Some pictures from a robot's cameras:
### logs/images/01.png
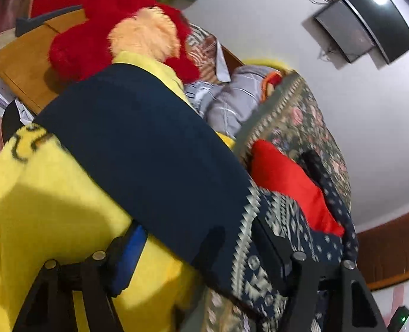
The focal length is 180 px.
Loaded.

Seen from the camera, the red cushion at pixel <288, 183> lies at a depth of 26.1 cm.
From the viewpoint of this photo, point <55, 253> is 7.0 cm away.
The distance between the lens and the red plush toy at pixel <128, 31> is 21.5 cm.
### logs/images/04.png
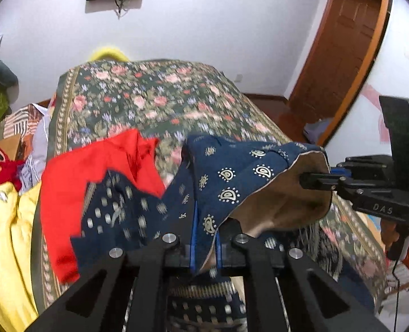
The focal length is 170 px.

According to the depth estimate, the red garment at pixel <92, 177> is 25.5 cm from the camera.
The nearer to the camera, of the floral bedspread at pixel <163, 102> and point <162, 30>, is the floral bedspread at pixel <163, 102>.
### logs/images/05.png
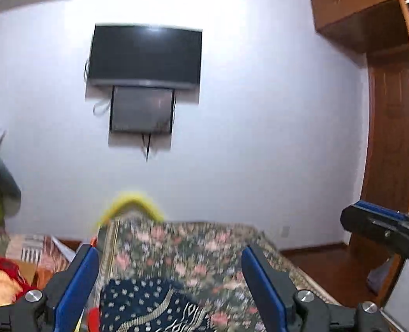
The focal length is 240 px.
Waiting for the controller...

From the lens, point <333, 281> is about 155.7 cm away.
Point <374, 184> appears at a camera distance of 185.1 cm.
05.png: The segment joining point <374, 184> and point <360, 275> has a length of 83.5 cm.
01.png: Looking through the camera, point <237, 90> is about 40.1 cm away.
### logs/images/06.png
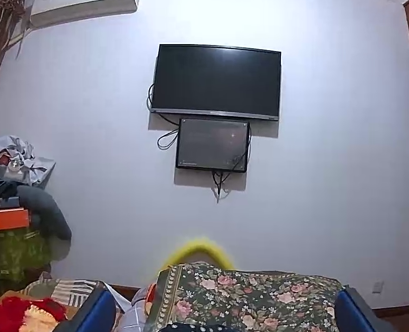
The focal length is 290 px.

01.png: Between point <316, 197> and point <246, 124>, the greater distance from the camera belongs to point <246, 124>.
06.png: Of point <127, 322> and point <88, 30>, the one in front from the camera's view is point <127, 322>.
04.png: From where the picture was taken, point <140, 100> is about 49.5 cm away.
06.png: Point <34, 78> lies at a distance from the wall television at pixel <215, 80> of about 130.6 cm.
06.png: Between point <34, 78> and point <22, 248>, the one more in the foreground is point <22, 248>.
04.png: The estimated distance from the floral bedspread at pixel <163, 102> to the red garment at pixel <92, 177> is 33.9 cm.
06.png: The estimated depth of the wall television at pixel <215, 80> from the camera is 162.3 cm.
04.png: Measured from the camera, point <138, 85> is 52.0 cm away.
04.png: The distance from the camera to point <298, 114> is 194.2 cm.
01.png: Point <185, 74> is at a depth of 34.6 cm.
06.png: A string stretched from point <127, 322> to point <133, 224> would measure 104.6 cm.
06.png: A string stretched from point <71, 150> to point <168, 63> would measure 81.1 cm.
